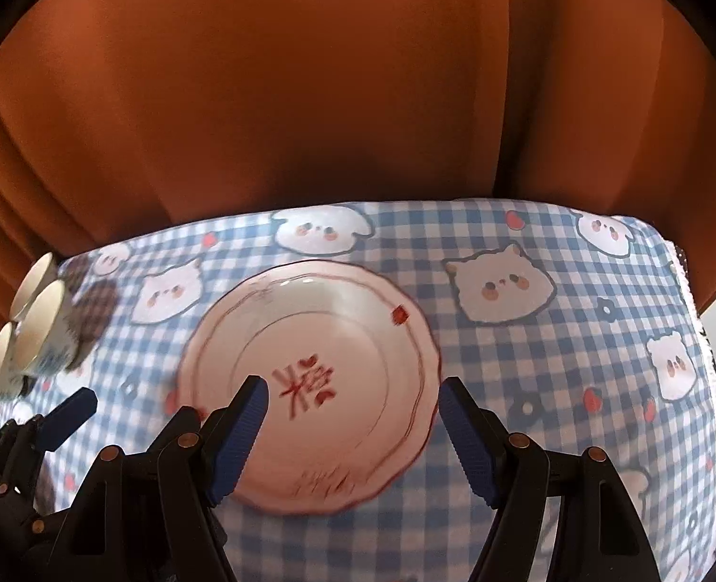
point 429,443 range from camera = 17 centimetres
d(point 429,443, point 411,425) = 4 centimetres
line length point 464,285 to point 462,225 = 7 centimetres
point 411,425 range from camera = 15 centimetres
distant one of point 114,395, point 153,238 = point 153,238
